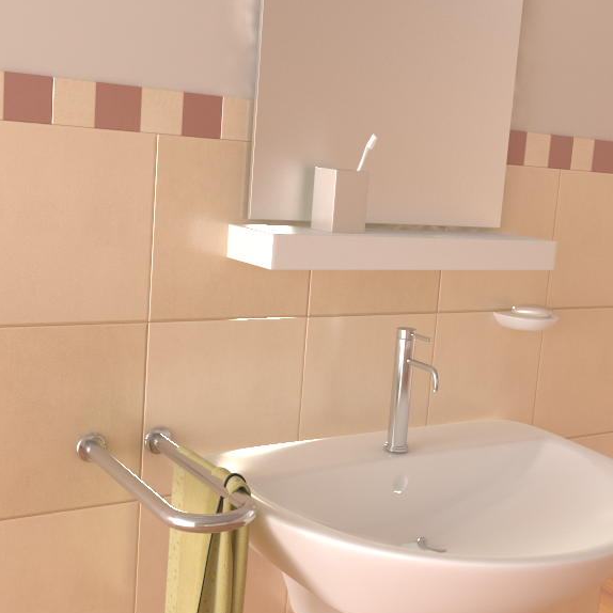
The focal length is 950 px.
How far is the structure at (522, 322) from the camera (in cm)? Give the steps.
Edges: (494, 315), (557, 320)
Real size ≈ 11.6 cm
Apparent size = sqrt((557 - 494)^2 + (320 - 315)^2) = 63 px
Depth = focal length * real size / apparent size = 950 * 11.6 / 63 = 174.9 cm
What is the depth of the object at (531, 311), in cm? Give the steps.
Edges: (511, 309), (552, 313)
Real size ≈ 7.5 cm
Apparent size = sqrt((552 - 511)^2 + (313 - 309)^2) = 41 px
Depth = focal length * real size / apparent size = 950 * 7.5 / 41 = 173.8 cm
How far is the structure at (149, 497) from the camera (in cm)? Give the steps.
Edges: (93, 434), (220, 532)
Real size ≈ 20.9 cm
Apparent size = sqrt((220 - 93)^2 + (532 - 434)^2) = 160 px
Depth = focal length * real size / apparent size = 950 * 20.9 / 160 = 124.1 cm
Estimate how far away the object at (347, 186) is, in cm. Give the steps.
Edges: (371, 134), (358, 233)
Real size ≈ 15.0 cm
Apparent size = sqrt((371 - 358)^2 + (233 - 134)^2) = 100 px
Depth = focal length * real size / apparent size = 950 * 15.0 / 100 = 142.5 cm
